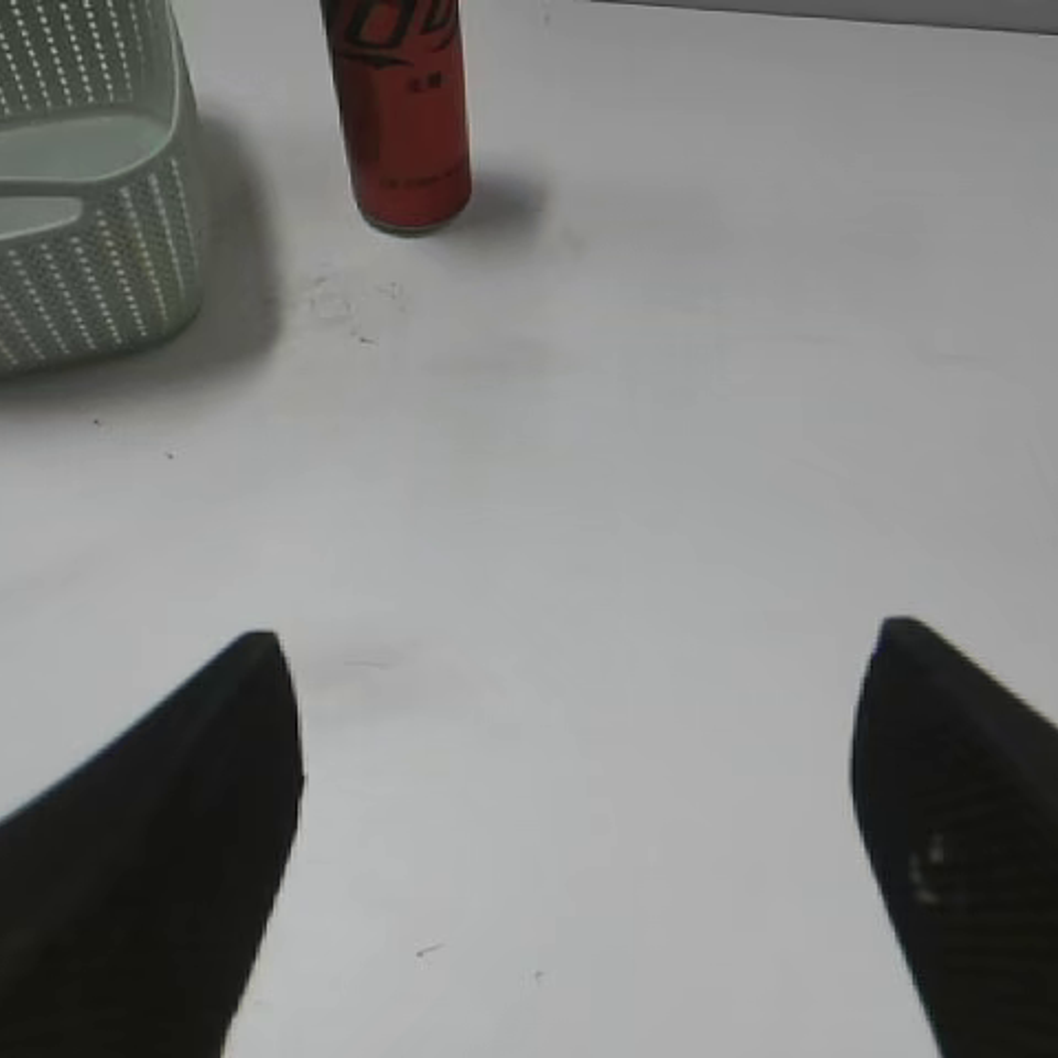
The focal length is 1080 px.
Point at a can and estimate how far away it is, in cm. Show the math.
Location: (400, 111)
Edge pixels: (339, 120), (467, 108)
Span in the image = sqrt((467 - 339)^2 + (120 - 108)^2) = 129 px
Actual span ≈ 5.9 cm
Depth = focal length * actual span / span in the image = 1080 * 5.9 / 129 = 49.4 cm
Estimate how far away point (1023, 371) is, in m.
0.457
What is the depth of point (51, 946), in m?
0.064
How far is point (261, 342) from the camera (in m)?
0.486
